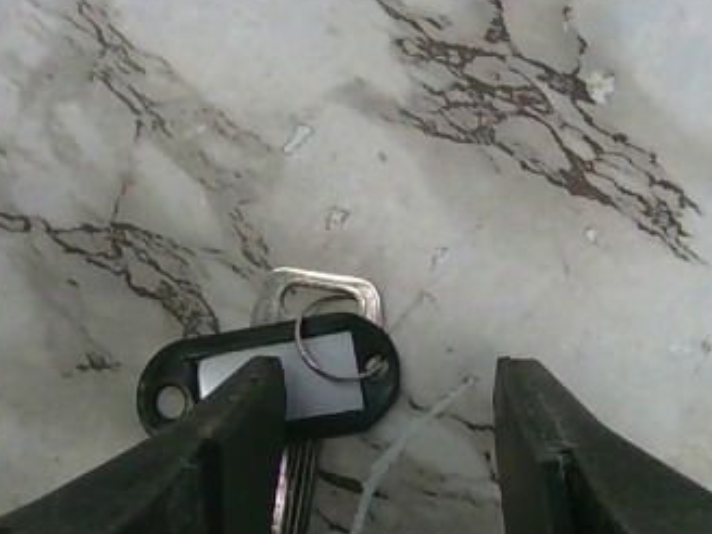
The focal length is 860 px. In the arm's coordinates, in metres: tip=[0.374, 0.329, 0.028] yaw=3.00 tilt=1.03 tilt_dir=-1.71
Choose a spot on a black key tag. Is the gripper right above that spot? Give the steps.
Black key tag: at (320, 378)
Going straight down, the gripper lands at: (389, 374)
Offset right in the picture ≈ -0.012 m
Offset up in the picture ≈ -0.001 m
Picture right, in the arm's axes = (cos(yaw), sin(yaw)) = (cos(3.00), sin(3.00)) = (-0.990, 0.141)
Picture up, in the arm's axes = (-sin(yaw), cos(yaw)) = (-0.141, -0.990)
Move = offset right * picture right + offset up * picture up = -0.012 * (-0.990, 0.141) + (-0.001) * (-0.141, -0.990) = (0.012, -0.001) m
Goal = tip + move = (0.374, 0.329) + (0.012, -0.001) = (0.386, 0.328) m
Distance to move = sqrt(0.012^2 + (-0.001)^2) = 0.012 m
Lined up (within 0.02 m)? 0.012 < 0.02, so yes
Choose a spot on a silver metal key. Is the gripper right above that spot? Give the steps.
Silver metal key: at (326, 283)
Going straight down, the gripper lands at: (389, 374)
Offset right in the picture ≈ -0.011 m
Offset up in the picture ≈ 0.017 m
Picture right, in the arm's axes = (cos(yaw), sin(yaw)) = (cos(3.00), sin(3.00)) = (-0.990, 0.141)
Picture up, in the arm's axes = (-sin(yaw), cos(yaw)) = (-0.141, -0.990)
Move = offset right * picture right + offset up * picture up = -0.011 * (-0.990, 0.141) + 0.017 * (-0.141, -0.990) = (0.008, -0.018) m
Goal = tip + move = (0.374, 0.329) + (0.008, -0.018) = (0.382, 0.311) m
Distance to move = sqrt(0.008^2 + (-0.018)^2) = 0.01970 m
Lined up (within 0.02 m)? 0.01970 < 0.02, so yes
